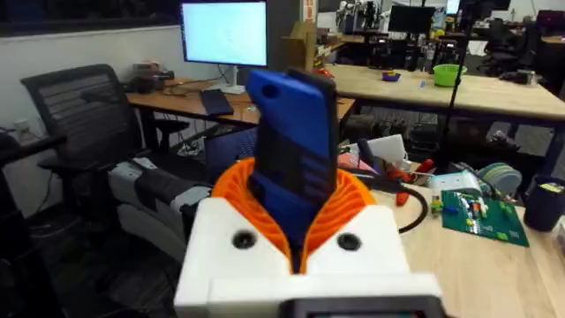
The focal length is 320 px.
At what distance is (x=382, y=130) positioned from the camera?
9.073 ft

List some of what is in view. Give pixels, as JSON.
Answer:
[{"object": "screwdriver", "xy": [297, 149]}]

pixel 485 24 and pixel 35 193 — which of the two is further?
pixel 485 24

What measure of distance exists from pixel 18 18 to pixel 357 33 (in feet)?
10.133

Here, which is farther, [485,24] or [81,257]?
[485,24]

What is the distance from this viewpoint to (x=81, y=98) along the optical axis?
1.612m

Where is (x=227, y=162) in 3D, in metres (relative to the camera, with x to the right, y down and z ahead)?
(-0.202, 0.026, 1.103)

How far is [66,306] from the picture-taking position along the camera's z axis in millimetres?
1529

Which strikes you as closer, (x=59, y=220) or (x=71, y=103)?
(x=71, y=103)

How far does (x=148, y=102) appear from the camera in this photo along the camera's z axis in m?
1.811

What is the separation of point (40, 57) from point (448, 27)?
5.789 meters

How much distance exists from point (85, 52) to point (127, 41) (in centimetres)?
33.5

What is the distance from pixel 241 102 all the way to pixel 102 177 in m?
1.360

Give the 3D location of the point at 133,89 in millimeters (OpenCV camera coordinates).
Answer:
(-965, -410, 2041)

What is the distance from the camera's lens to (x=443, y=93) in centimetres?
209.4

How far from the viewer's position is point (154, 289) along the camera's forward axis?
1.640 metres

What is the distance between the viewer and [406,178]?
3.313 ft

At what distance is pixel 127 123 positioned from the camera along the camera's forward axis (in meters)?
1.844
